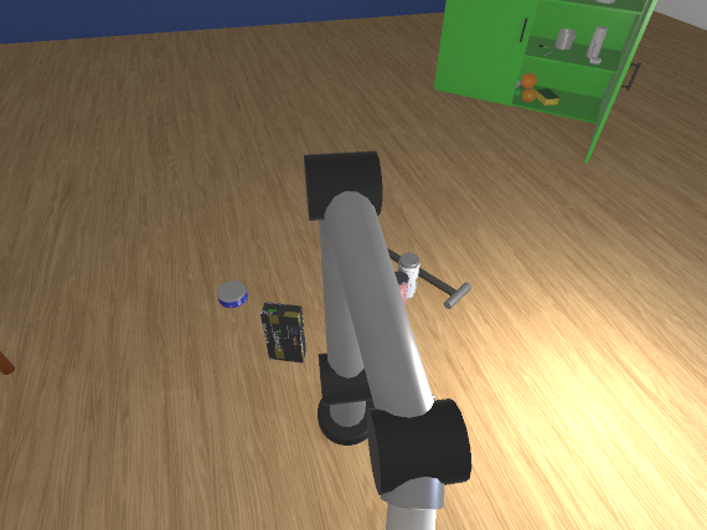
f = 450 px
Please report the distance between the lens and the can at pixel (232, 294). Roughly is fine. Answer: Looks like 131 centimeters.
what is distance of the surface at (205, 226) to the camera
Roughly is fine. Answer: Maybe 158 centimeters.
Is the hammer at pixel (439, 284) less than 200 centimeters out from the lens? Reply YES or NO. Answer: YES
